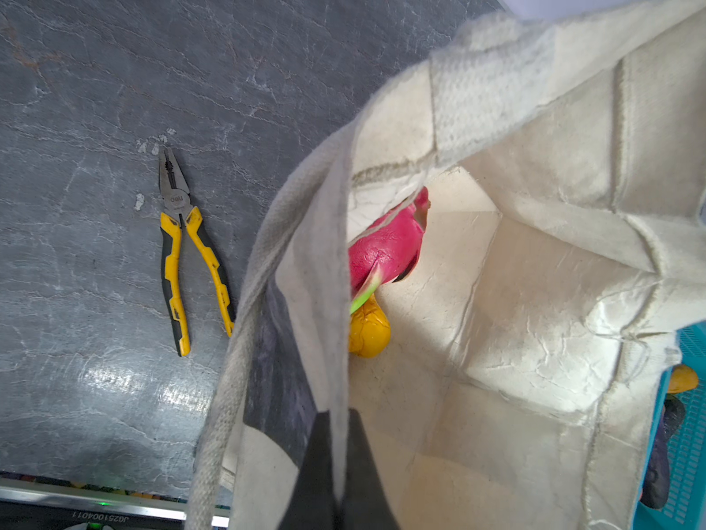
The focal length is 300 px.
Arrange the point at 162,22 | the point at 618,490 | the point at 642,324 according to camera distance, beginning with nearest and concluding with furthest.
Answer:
the point at 642,324 < the point at 618,490 < the point at 162,22

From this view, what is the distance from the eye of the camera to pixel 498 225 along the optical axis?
11.96 inches

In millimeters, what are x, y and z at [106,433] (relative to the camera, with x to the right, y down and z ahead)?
(-221, 140, 248)

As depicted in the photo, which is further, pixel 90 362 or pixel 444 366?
pixel 444 366

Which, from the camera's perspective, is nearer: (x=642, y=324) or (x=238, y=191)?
(x=642, y=324)

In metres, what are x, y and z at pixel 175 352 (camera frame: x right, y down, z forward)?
(-0.170, 0.078, 0.271)

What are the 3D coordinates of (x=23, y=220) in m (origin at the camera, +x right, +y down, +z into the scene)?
(-0.267, -0.034, 0.217)

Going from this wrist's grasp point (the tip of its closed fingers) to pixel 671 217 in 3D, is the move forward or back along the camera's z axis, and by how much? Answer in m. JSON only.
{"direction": "forward", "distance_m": 0.042}

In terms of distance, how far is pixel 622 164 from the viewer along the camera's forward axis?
0.148 metres

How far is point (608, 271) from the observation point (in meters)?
0.226

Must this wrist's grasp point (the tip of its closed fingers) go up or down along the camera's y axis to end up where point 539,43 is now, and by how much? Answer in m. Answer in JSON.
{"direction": "up", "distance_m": 0.103}

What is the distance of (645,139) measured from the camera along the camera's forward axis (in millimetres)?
124

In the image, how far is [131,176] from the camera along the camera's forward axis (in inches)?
9.84

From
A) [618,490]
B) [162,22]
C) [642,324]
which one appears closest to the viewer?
[642,324]

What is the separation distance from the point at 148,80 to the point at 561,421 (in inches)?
18.12

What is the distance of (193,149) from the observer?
27.2 centimetres

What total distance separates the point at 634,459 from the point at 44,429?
46.9 centimetres

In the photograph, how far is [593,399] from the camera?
251mm

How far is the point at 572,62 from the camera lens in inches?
3.45

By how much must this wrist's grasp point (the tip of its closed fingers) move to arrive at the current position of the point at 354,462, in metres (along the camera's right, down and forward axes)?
(0.009, -0.006, -0.023)

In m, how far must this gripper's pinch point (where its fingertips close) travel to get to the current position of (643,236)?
0.176

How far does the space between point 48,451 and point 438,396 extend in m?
0.365

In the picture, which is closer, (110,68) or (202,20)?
(110,68)

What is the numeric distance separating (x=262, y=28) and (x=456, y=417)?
0.423 m

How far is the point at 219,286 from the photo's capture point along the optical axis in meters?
0.277

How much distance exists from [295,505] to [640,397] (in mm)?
286

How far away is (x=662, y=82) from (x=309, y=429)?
0.164m
